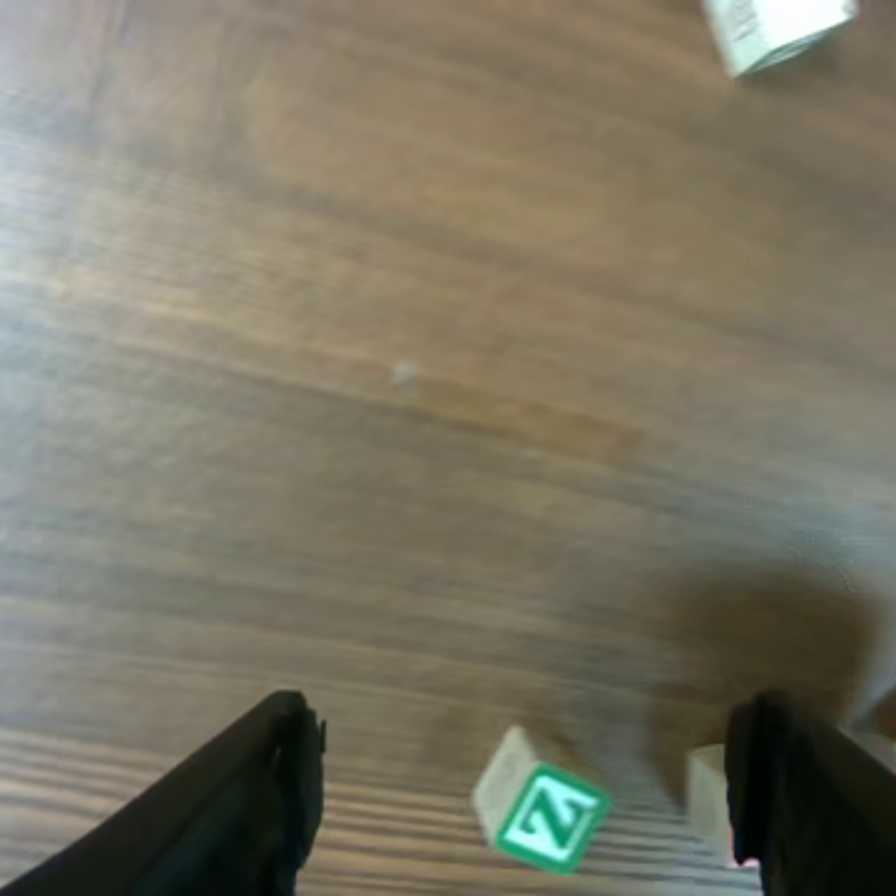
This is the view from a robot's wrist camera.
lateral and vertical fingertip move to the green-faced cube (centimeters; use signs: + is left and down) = [-0.2, +8.4]
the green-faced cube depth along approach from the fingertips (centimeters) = 6.1
